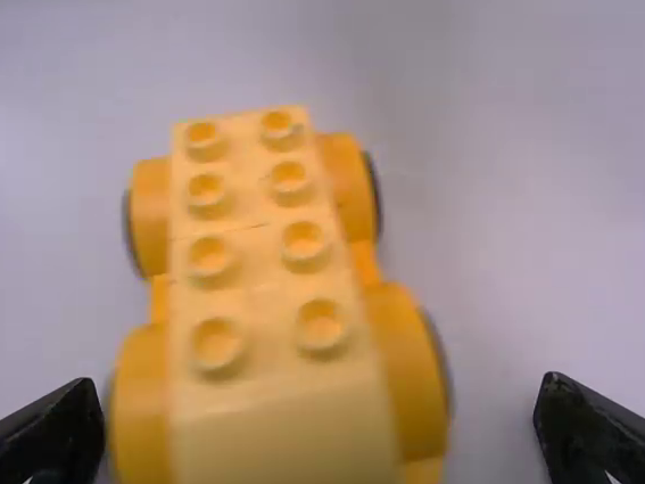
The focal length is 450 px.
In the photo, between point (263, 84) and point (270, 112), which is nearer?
point (270, 112)

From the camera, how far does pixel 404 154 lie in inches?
6.14

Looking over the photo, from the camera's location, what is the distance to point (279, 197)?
89 millimetres

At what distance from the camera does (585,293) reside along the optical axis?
12.2 cm

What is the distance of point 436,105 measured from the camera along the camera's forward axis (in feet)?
0.564

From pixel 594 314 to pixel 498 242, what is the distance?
3.1 cm

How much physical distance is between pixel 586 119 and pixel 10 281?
0.201 metres

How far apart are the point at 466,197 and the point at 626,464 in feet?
0.291

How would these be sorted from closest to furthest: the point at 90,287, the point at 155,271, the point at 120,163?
the point at 155,271, the point at 90,287, the point at 120,163

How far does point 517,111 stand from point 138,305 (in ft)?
0.490

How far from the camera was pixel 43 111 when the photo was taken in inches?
6.89

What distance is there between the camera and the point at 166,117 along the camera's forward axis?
171 mm

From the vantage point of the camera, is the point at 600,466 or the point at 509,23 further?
the point at 509,23

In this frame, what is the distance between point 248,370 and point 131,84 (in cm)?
15.9

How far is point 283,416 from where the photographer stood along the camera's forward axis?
0.068 meters

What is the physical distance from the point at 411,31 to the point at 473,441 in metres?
0.178

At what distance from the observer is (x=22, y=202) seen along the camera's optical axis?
0.146 meters

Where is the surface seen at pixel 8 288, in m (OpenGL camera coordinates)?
(-0.090, -0.013, -0.125)

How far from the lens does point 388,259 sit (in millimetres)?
129

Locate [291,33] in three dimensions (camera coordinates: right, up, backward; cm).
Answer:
(-1.4, 9.7, -20.7)

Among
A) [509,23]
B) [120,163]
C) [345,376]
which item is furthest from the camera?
[509,23]

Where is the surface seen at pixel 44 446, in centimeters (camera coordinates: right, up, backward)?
(-4.8, -3.5, -7.6)

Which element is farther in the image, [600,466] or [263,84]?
[263,84]
